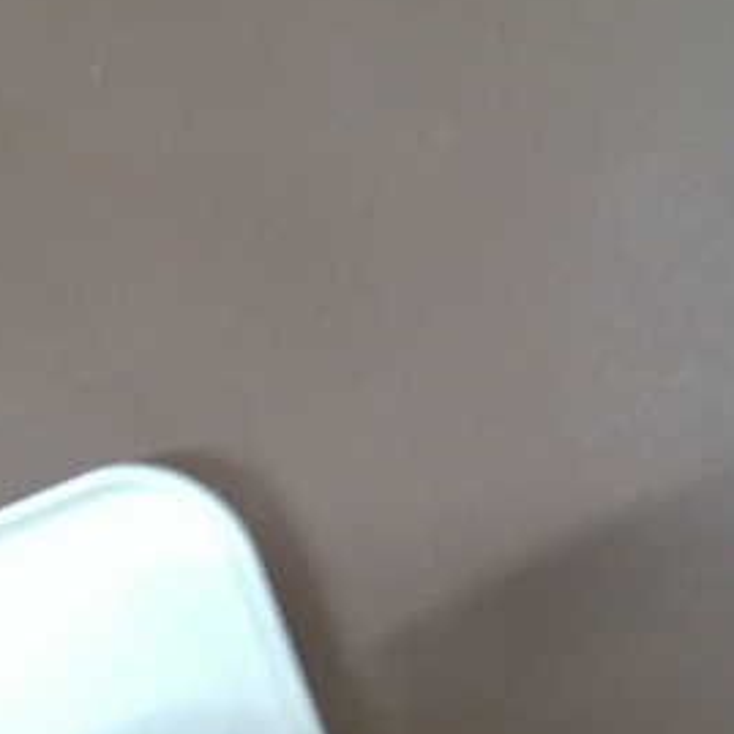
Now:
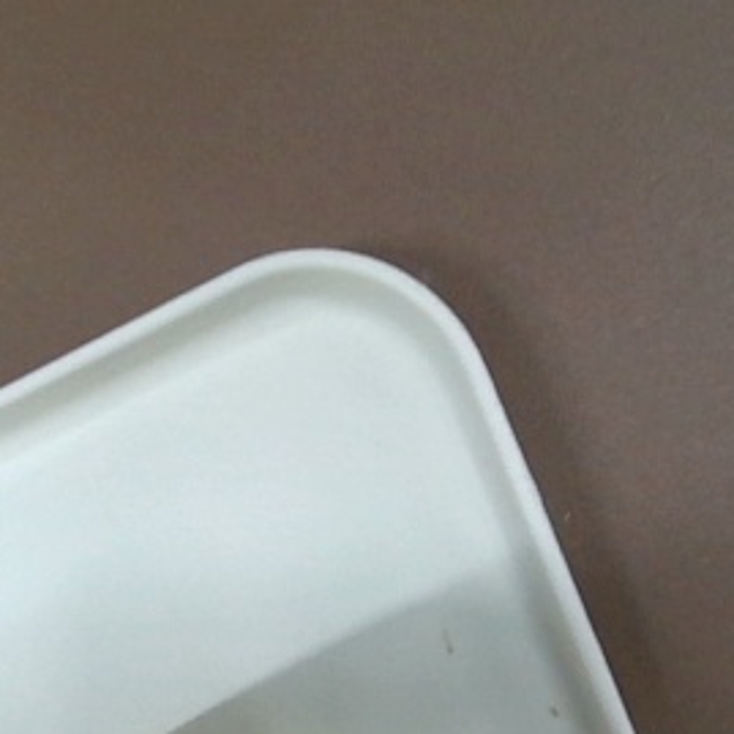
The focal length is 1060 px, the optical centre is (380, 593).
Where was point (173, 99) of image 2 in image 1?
[48, 336]
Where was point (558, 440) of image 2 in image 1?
[312, 600]
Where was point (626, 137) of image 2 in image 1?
[362, 394]
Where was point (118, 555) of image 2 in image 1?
[2, 662]
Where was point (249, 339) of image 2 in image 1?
[98, 516]
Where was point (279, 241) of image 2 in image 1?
[122, 445]
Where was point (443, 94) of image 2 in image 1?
[238, 352]
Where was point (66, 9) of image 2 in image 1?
out of view
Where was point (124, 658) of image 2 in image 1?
out of view
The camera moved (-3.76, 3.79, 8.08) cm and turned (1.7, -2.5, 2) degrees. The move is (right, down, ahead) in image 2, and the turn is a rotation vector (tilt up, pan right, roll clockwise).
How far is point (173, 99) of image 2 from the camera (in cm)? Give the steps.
In image 1: (48, 336)
Lens distortion: small
Corrected for the turn = (48, 336) rotated by (-1.7, 2.5, -2) degrees = (92, 383)
Disparity in y = 383 - 99 = 284 px
Pixels from centre = 383 - 593 = -210 px
Depth = (focal length · move down - pixels from centre · move ahead) / disparity = (1060 · 3.79 - (-210) · 8.08) / 284 = (4017.4 - (-1696.8)) / 284 = 5714.2 / 284 = 20.1 cm
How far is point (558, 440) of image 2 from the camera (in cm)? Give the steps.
In image 1: (312, 600)
Lens distortion: small
Corrected for the turn = (312, 600) rotated by (-1.7, 2.5, -2) degrees = (359, 633)
Disparity in x = 359 - 558 = -199 px
Pixels from centre = 359 - 380 = -21 px
Depth = (focal length · move right - pixels from centre · move ahead) / disparity = (1060 · (-3.76) - (-21) · 8.08) / (-199) = (-3985.6 - (-169.68)) / (-199) = -3815.92 / (-199) = 19.2 cm
